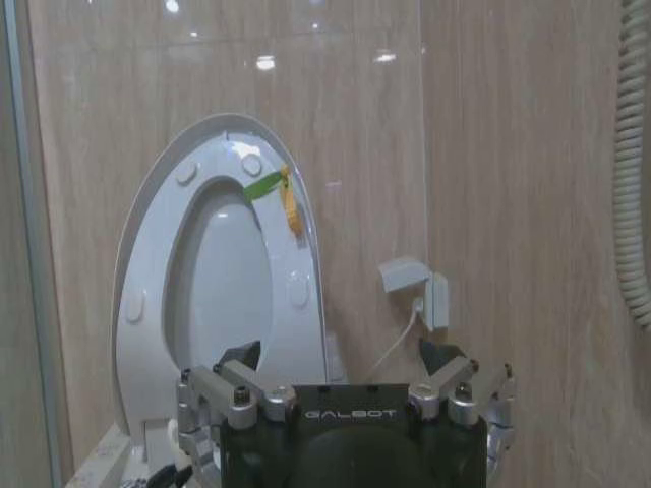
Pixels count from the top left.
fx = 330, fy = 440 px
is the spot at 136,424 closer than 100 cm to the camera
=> yes
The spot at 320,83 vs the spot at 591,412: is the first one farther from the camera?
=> yes
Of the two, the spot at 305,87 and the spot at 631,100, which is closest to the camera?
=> the spot at 631,100
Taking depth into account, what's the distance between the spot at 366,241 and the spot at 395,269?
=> 14.0 cm
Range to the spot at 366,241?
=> 95.0 cm
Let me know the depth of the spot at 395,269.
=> 83.6 cm
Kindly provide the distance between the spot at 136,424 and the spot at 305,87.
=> 72.1 cm
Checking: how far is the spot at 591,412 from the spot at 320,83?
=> 79.6 cm
